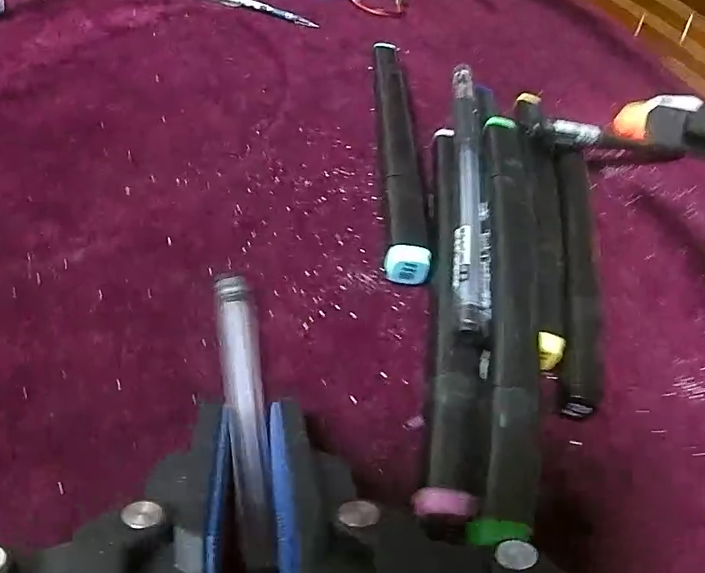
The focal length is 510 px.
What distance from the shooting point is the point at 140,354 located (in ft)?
0.427

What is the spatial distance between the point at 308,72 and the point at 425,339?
0.151m

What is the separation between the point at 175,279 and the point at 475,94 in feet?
0.443

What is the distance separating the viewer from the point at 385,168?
0.583 ft

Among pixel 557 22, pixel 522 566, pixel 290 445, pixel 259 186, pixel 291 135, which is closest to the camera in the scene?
pixel 522 566

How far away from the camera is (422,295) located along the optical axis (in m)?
0.157

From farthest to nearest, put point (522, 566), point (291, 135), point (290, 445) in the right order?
point (291, 135) > point (290, 445) > point (522, 566)

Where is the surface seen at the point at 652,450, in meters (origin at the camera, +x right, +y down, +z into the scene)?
(0.095, 0.049, 0.133)

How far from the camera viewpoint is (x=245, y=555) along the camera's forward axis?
0.098 meters

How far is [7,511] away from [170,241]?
0.097m

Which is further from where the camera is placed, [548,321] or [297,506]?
[548,321]

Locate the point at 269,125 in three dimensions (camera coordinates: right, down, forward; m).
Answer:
(-0.032, -0.066, 0.202)

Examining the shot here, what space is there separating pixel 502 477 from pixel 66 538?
9.9 centimetres

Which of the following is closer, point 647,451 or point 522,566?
point 522,566

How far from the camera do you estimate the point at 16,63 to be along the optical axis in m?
0.224

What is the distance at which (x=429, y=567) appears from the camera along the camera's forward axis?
6.8 cm

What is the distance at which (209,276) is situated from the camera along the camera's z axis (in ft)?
0.491

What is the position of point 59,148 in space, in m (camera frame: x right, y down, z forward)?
(-0.117, -0.057, 0.180)

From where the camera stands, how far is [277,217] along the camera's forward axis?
0.553 feet

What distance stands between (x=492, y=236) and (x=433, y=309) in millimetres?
27

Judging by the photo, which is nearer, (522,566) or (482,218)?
(522,566)

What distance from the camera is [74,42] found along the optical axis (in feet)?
0.791

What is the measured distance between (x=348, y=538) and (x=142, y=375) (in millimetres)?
77
